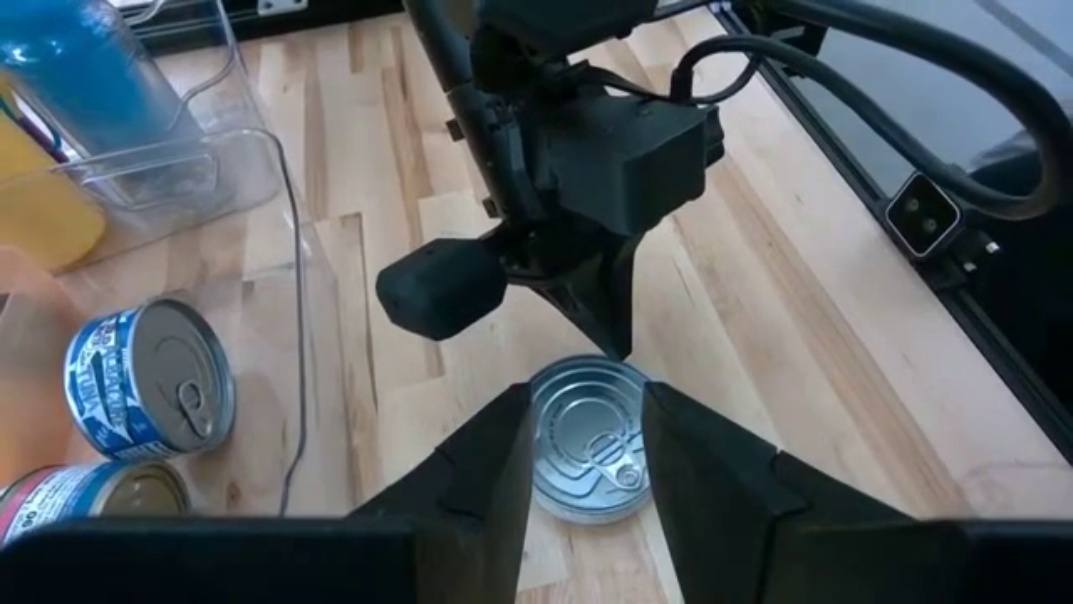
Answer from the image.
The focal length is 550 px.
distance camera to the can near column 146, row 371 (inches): 10.4
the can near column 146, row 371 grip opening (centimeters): 8.3
